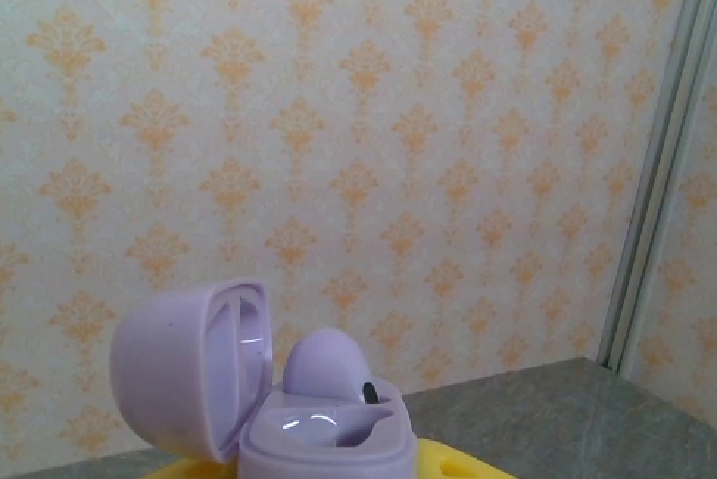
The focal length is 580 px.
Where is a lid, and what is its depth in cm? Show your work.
Pixel: (192, 350)
Endpoints: (191, 289), (191, 457)
Size in pixels = 457 − 289 = 168 px
Physical size ≈ 1.9 cm
Distance = focal length × physical size ÷ size in pixels = 580 × 1.9 ÷ 168 = 6.6 cm
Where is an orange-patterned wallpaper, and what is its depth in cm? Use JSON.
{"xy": [376, 109], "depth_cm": 62.3}
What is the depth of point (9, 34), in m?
0.460
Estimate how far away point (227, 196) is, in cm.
58.2
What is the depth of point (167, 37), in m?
0.512
